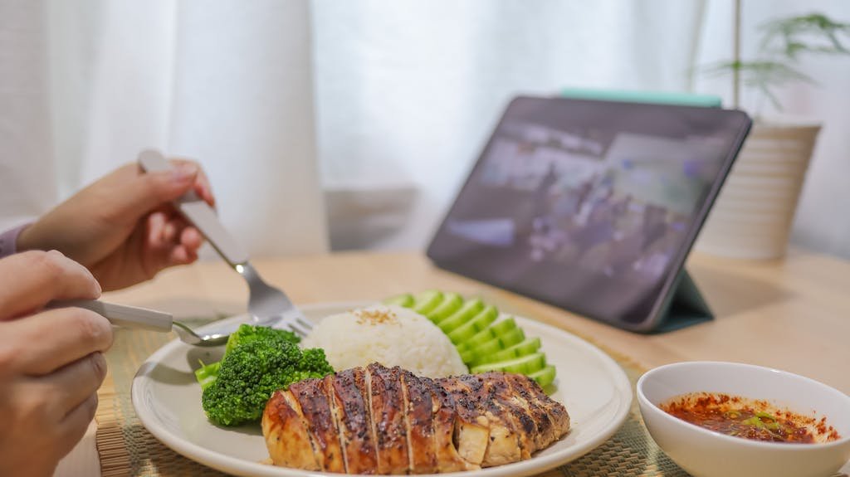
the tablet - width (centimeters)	24
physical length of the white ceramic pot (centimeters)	13
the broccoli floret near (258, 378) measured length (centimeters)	7
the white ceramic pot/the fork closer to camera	fork
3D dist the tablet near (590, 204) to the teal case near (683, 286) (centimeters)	10
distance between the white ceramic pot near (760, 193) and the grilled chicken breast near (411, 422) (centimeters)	50
